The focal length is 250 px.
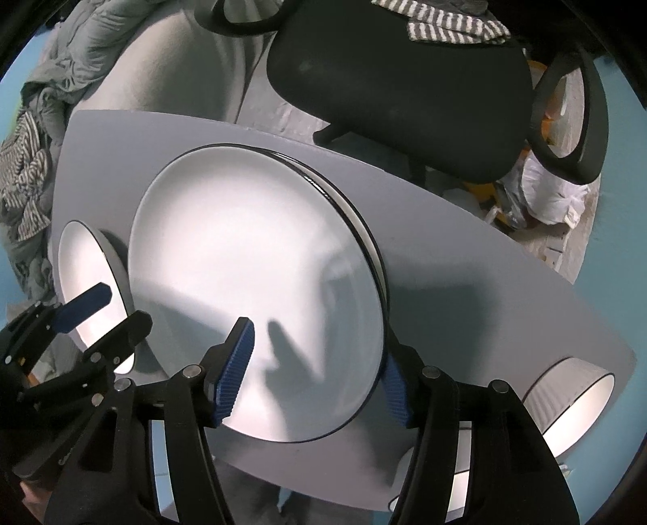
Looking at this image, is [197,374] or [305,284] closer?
[197,374]

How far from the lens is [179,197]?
106 millimetres

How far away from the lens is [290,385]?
12.5 centimetres

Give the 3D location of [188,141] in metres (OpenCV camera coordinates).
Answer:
(-0.077, -0.075, 0.125)

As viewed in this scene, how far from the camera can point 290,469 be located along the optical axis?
164 millimetres

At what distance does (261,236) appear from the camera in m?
0.11

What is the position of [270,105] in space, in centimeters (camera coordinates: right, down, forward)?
(-15.3, -54.9, 73.2)

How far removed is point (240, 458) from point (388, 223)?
235 millimetres

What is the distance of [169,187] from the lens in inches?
4.02

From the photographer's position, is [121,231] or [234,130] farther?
[121,231]

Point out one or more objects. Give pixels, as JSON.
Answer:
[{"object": "ribbed white bowl", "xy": [574, 399]}]

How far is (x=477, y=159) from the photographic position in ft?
0.93

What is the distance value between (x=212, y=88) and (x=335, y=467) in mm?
933

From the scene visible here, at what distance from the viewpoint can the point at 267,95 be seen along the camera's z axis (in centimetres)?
72.4

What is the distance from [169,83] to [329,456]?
2.692ft

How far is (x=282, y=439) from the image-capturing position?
11.0 centimetres

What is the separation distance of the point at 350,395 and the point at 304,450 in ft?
0.33

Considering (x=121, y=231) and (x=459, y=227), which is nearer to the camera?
(x=459, y=227)
